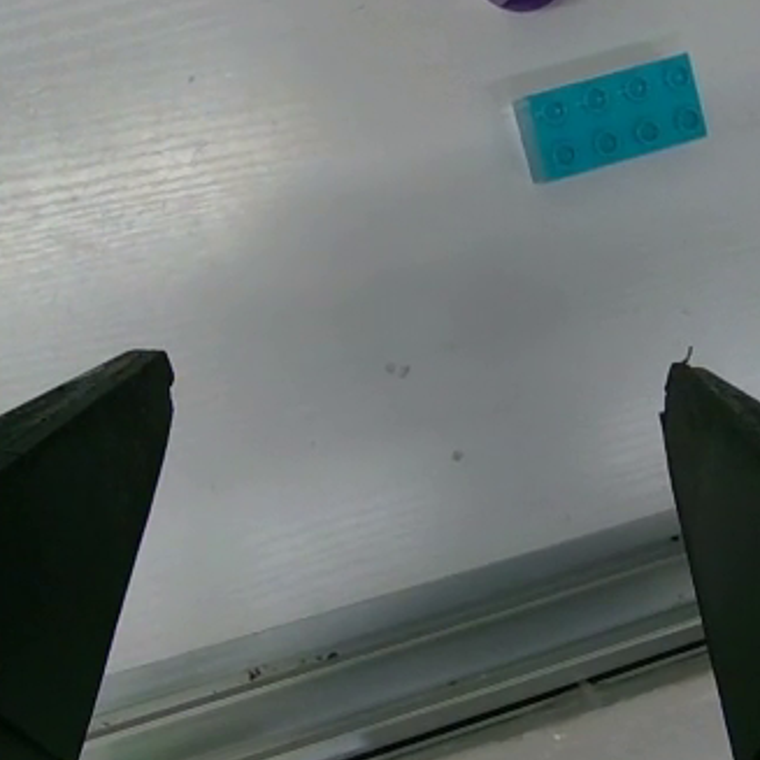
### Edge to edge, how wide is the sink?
The camera can't see the sink from here.

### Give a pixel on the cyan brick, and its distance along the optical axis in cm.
(x=612, y=117), 32.5 cm

